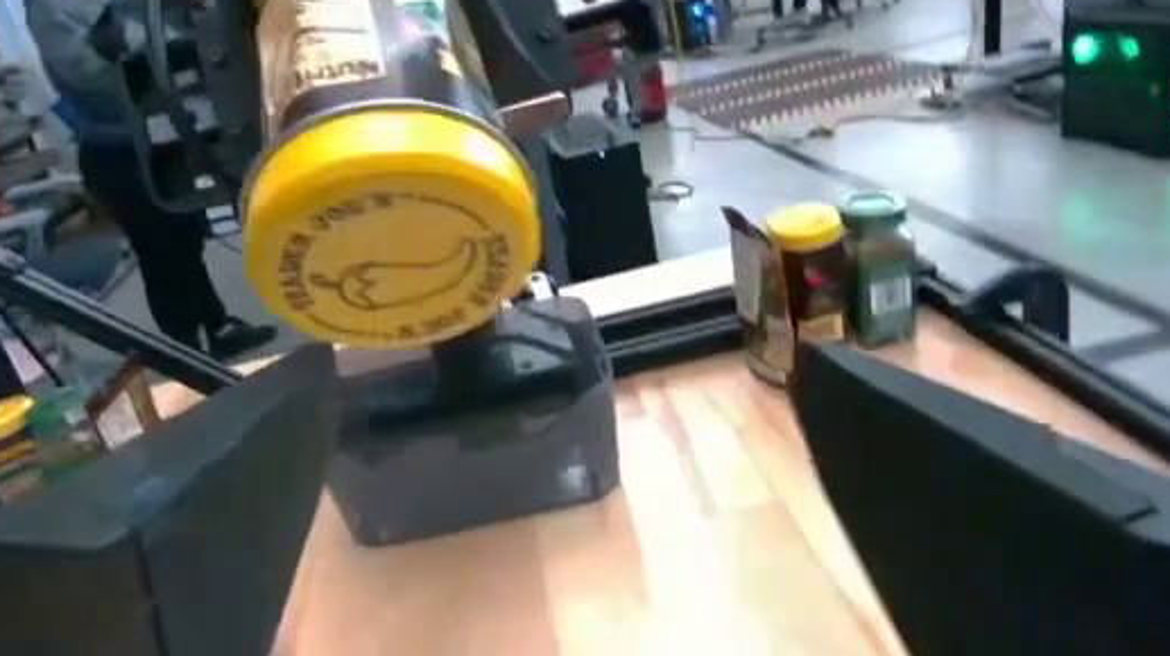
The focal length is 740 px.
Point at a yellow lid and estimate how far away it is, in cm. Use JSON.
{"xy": [392, 225], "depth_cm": 11.4}
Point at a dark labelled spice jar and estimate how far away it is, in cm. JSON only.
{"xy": [874, 209], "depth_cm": 51.3}
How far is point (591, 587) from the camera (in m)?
0.40
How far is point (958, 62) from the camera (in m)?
3.80
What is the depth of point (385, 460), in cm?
45.2
